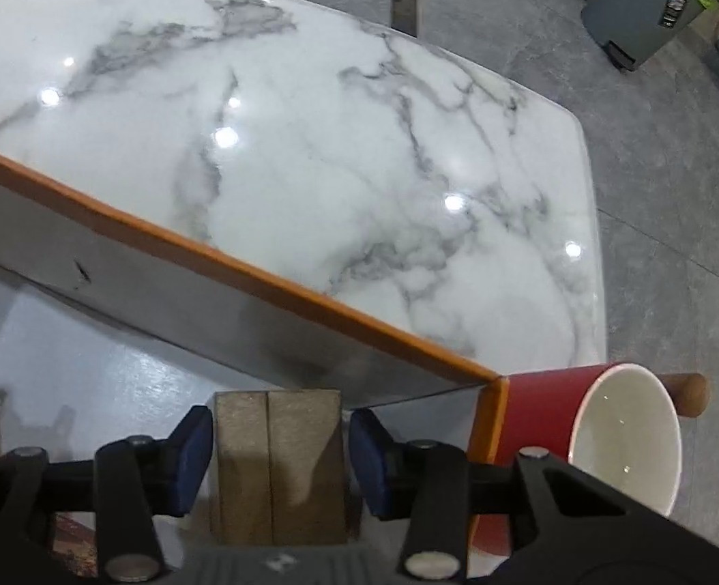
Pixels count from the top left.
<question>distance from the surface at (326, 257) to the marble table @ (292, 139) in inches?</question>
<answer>2.8in</answer>
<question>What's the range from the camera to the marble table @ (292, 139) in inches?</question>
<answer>10.3in</answer>
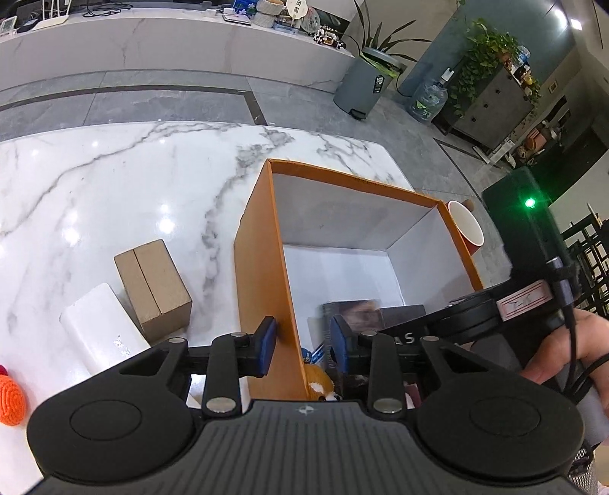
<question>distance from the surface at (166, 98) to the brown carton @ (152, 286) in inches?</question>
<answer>41.8in</answer>
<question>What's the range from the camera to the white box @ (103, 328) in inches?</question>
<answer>6.2in</answer>
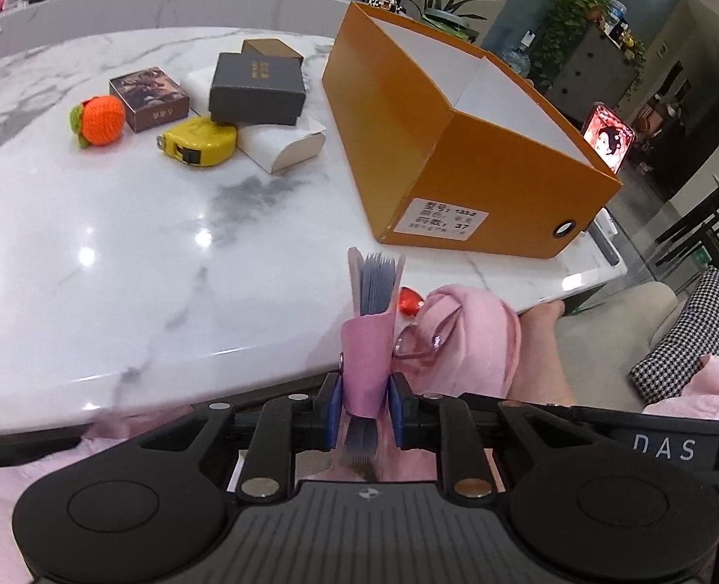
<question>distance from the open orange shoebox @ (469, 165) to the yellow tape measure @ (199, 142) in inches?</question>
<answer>7.4in</answer>
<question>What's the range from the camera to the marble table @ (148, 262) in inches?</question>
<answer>7.1in</answer>
